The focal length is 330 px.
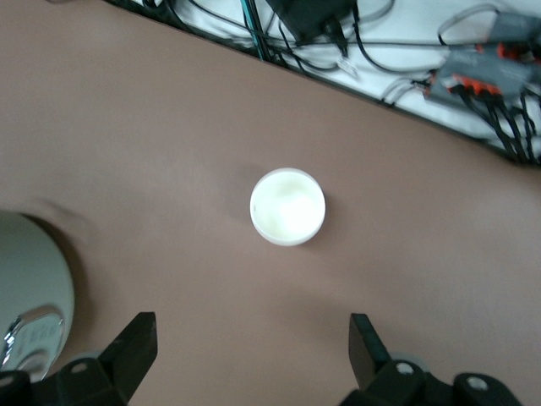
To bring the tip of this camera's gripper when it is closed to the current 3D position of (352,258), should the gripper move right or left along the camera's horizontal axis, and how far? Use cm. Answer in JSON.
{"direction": "right", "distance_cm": 10.9}

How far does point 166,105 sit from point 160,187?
4.41 inches

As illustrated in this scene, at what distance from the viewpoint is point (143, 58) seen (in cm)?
45.0

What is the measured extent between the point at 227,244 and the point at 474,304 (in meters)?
0.31

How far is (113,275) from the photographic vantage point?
1.416 feet

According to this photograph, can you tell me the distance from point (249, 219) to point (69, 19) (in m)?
0.39

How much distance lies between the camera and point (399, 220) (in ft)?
1.34

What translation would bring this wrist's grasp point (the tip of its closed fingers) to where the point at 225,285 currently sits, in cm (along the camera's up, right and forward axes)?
(-3.9, -5.1, 25.6)

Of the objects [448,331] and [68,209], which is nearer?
[448,331]

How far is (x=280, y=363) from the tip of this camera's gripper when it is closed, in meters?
0.28

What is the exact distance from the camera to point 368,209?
414 millimetres

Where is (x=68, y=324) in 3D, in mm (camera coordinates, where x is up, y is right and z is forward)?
(-144, -250, 396)

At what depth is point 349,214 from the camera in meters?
0.41

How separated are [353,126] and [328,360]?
0.973 feet

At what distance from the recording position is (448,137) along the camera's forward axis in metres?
0.41

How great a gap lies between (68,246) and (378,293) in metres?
0.41

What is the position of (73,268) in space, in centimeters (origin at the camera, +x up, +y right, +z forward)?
(-8.3, -26.9, 43.7)

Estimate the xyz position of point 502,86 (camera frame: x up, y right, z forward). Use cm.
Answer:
(14.2, 27.2, 38.5)

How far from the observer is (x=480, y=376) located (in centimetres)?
9.8

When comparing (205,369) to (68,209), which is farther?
(68,209)

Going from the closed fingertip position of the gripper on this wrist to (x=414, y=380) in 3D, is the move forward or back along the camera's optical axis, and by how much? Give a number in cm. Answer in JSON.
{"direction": "back", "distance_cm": 6.5}

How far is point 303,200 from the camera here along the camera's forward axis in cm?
35.1

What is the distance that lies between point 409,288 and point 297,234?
0.17m

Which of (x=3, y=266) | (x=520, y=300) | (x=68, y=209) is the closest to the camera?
(x=3, y=266)

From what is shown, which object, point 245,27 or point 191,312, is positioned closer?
point 191,312

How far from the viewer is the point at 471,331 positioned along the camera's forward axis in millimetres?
393

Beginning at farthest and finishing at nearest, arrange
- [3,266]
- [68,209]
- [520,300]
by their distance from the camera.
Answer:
[68,209], [520,300], [3,266]
